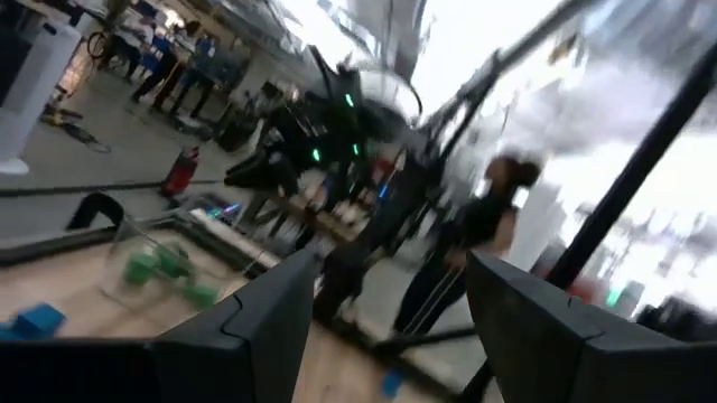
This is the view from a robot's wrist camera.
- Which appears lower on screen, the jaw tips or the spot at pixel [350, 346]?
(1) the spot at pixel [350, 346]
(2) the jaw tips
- 1
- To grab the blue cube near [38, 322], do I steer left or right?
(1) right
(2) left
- 2
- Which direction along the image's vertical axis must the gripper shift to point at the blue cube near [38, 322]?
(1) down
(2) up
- 1
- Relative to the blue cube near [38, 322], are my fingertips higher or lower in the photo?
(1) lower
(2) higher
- 2
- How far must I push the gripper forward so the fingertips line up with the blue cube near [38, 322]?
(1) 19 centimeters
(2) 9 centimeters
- 1
